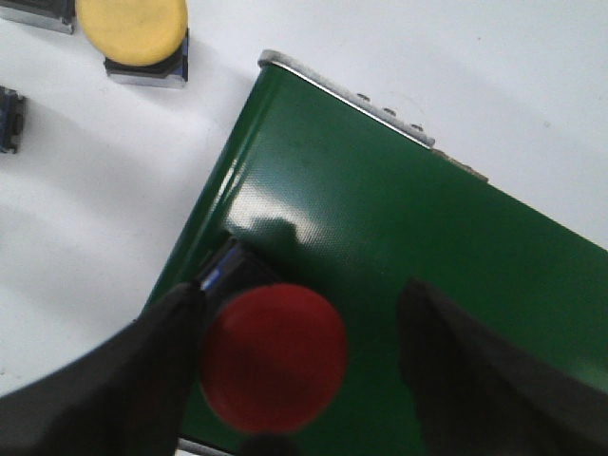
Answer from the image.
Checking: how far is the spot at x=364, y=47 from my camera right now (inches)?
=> 10.4 in
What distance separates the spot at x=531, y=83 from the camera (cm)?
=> 29.1 cm
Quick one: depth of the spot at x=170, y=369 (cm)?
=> 9.7 cm
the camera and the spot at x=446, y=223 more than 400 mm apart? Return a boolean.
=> false
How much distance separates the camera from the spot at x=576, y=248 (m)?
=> 0.222 m
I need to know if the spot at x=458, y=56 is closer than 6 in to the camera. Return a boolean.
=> false
